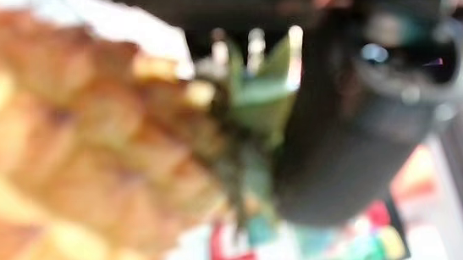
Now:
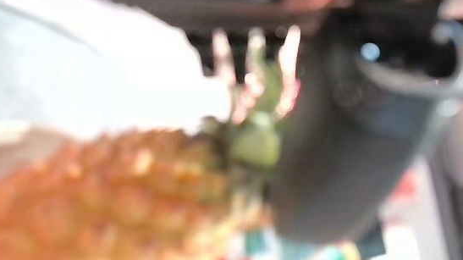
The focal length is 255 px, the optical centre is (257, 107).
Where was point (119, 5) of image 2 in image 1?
on the gripper
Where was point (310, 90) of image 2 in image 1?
on the gripper
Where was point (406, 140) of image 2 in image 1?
on the gripper
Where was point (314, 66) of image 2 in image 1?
on the gripper
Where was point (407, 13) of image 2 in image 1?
on the gripper
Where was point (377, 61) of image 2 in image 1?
on the gripper
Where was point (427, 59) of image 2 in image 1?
on the gripper
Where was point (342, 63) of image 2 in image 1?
on the gripper
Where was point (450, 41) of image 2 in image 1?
on the gripper
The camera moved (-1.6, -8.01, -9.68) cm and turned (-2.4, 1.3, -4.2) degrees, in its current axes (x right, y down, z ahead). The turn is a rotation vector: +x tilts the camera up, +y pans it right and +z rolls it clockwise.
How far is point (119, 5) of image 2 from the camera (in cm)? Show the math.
Match in image 1: it moves with the camera, so can't triangulate
Estimated depth ~ 6.3 cm
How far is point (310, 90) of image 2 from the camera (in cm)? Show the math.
Match in image 1: it moves with the camera, so can't triangulate
Estimated depth ~ 6.3 cm
